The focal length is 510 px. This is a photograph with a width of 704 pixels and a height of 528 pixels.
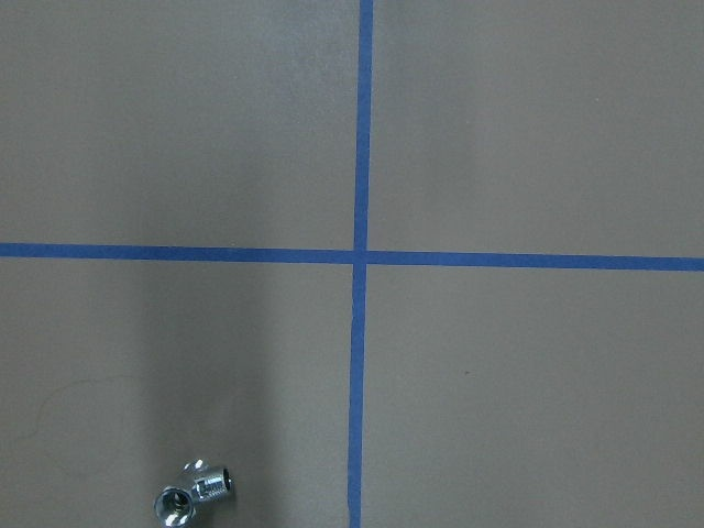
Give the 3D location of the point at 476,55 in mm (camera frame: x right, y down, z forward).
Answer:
(94, -156, 382)

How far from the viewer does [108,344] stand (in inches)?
14.57

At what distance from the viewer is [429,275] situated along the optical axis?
0.38m

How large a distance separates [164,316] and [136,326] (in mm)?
21

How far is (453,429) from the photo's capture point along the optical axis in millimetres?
380

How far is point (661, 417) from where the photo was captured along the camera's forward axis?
38.6 centimetres

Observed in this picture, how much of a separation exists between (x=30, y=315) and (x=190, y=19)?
24.6cm

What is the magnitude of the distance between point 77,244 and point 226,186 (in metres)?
0.12

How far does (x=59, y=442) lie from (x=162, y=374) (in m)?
0.09

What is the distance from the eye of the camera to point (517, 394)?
0.38 meters

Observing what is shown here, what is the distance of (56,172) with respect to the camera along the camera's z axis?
0.37 meters

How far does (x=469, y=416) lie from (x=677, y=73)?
30.7 cm

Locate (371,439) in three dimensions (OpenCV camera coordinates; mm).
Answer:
(14, 132, 377)

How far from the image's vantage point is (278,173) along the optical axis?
37.6 cm

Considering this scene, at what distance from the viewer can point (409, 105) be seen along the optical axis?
380mm

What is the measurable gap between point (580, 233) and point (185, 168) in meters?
0.30

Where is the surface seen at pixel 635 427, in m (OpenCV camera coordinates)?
(0.215, 0.126, 0.385)

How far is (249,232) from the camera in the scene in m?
0.38
